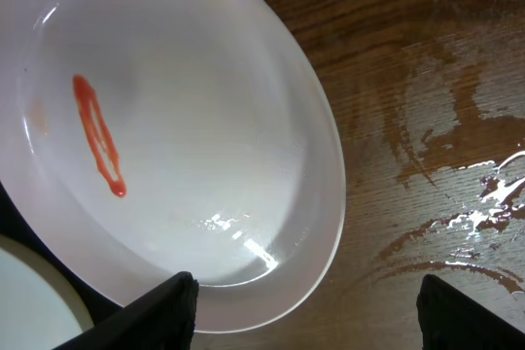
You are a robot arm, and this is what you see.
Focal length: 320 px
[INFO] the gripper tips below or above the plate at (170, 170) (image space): below
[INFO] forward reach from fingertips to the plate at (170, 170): 8.7 cm
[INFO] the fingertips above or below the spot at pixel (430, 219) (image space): below
